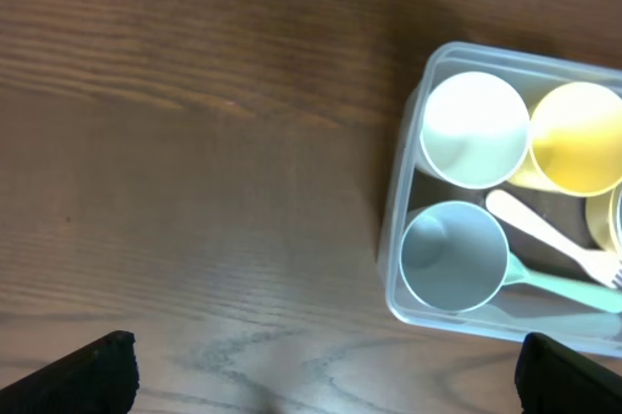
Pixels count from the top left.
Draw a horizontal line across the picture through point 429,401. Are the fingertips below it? No.
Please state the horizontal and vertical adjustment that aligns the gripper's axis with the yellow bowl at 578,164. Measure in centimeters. 18.1 centimeters to the right, then 2.0 centimeters down.
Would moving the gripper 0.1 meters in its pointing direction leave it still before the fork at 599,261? Yes.
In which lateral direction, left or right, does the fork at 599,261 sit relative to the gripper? Right.
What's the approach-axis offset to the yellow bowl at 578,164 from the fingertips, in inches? 7.7 inches.
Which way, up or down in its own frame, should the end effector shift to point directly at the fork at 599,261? Down.
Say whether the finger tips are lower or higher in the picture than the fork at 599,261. Lower.
